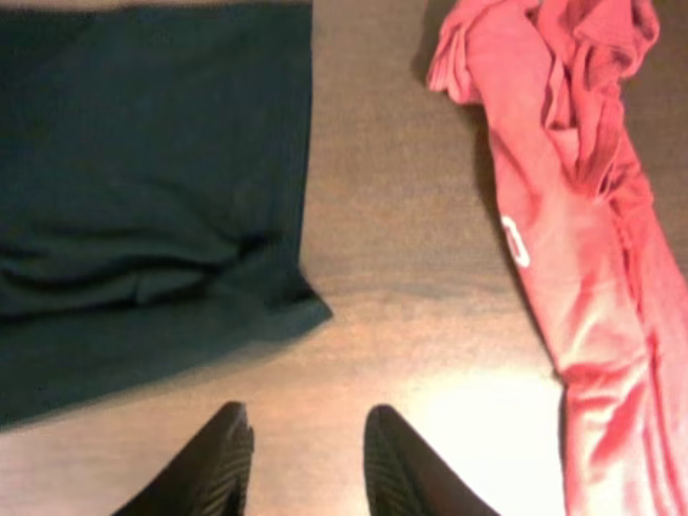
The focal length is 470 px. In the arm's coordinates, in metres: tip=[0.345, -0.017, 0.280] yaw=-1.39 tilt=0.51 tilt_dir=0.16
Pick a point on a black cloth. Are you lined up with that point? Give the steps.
Black cloth: pixel (78, 141)
Where the gripper would land: (303, 326)
Gap right in the picture ≈ -0.185 m
Gap up in the picture ≈ 0.150 m
Picture right, in the arm's axes = (cos(yaw), sin(yaw)) = (cos(-1.39), sin(-1.39)) = (0.180, -0.984)
Picture up, in the arm's axes = (-sin(yaw), cos(yaw)) = (0.984, 0.180)
Move = gap right × picture right + gap up × picture up = -0.185 × (0.180, -0.984) + 0.150 × (0.984, 0.180) = (0.114, 0.209) m
Target = tip + move = (0.345, -0.017) + (0.114, 0.209) = (0.459, 0.192) m
Distance to move = √(0.114² + 0.209²) = 0.238 m
Lined up (within 0.02 m)? 0.238 ≥ 0.02, so no
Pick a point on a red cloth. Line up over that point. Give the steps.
Red cloth: pixel (533, 59)
Where the gripper would land: (303, 326)
Gap right in the picture ≈ 0.180 m
Gap up in the picture ≈ 0.210 m
Picture right, in the arm's axes = (cos(yaw), sin(yaw)) = (cos(-1.39), sin(-1.39)) = (0.180, -0.984)
Picture up, in the arm's axes = (-sin(yaw), cos(yaw)) = (0.984, 0.180)
Move = gap right × picture right + gap up × picture up = 0.180 × (0.180, -0.984) + 0.210 × (0.984, 0.180) = (0.239, -0.139) m
Target = tip + move = (0.345, -0.017) + (0.239, -0.139) = (0.584, -0.156) m
Distance to move = √(0.239² + (-0.139)²) = 0.276 m
Lined up before the move (within 0.02 m)? 0.276 ≥ 0.02, so no
